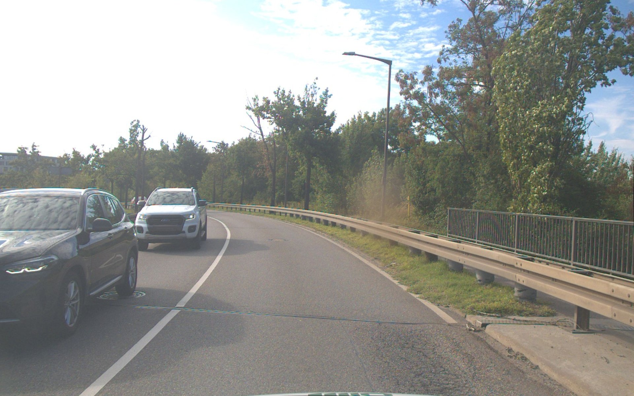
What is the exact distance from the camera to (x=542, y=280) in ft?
19.7

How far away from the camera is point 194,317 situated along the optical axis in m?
6.88

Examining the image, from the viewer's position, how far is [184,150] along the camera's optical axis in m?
77.3

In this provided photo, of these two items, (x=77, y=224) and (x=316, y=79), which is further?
(x=316, y=79)

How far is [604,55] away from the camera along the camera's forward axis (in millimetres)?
11580

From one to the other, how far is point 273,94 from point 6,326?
30944mm

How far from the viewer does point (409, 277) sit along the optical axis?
31.3 feet

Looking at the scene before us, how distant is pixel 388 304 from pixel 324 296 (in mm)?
1153

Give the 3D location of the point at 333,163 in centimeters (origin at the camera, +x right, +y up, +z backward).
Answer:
(72, 185, -3291)

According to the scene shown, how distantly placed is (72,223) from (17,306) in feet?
8.59

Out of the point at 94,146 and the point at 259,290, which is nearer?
the point at 259,290

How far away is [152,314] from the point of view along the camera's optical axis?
7.06 m

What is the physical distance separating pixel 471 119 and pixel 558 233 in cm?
876

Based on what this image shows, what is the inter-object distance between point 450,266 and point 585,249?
281 centimetres

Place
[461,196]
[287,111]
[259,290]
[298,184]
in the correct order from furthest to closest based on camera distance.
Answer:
[298,184], [287,111], [461,196], [259,290]

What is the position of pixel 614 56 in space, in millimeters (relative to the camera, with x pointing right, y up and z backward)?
(6256, 2821, -11418)

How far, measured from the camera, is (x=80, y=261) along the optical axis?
6.22 meters

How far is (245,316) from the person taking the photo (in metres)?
6.84

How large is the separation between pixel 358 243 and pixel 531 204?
5092 millimetres

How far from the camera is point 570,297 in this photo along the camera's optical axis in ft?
17.7

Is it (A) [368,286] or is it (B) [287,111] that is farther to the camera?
(B) [287,111]

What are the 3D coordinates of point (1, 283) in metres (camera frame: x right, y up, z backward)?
(-2.94, -0.78, -4.90)

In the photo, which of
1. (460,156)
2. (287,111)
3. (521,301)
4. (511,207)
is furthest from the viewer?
(287,111)
